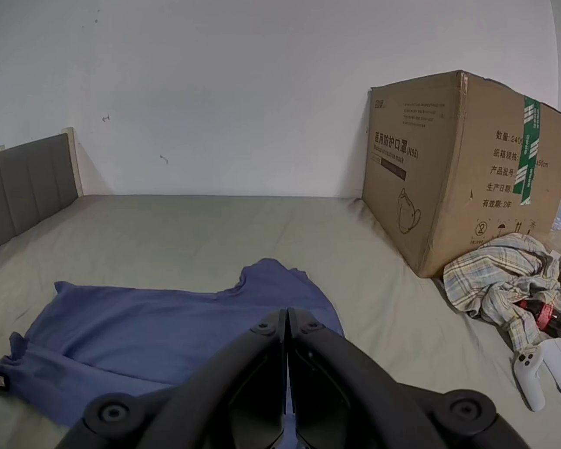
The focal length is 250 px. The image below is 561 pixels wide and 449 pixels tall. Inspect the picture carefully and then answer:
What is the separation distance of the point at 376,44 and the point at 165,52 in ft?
3.059

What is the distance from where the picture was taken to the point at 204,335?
1.327ft

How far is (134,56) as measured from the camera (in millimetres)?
843

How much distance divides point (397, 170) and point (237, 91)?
71.1 centimetres

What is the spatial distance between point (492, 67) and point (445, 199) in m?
1.076

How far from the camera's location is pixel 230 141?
102.1 centimetres

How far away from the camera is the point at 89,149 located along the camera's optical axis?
103.3 centimetres

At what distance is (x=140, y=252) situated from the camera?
642 millimetres

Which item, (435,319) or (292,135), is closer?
(435,319)

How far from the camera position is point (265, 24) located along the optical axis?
2.611ft

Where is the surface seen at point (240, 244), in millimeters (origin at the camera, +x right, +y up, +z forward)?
(-114, -59, 704)

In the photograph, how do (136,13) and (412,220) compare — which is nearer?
(412,220)

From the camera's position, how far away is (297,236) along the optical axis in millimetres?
757

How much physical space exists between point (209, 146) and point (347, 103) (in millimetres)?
632

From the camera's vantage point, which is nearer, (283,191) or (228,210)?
(228,210)

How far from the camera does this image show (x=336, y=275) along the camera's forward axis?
1.896ft

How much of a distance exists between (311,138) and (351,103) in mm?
230

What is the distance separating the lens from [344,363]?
67 millimetres

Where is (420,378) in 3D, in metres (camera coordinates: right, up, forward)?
(0.222, -0.257, 0.312)

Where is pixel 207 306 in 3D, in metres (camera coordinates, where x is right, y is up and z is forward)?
(-0.146, -0.164, 0.464)

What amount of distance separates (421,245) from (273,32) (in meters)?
0.962

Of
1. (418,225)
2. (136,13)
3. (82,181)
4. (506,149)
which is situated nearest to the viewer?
(506,149)

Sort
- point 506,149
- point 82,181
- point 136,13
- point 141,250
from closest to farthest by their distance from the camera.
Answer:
point 506,149, point 141,250, point 136,13, point 82,181
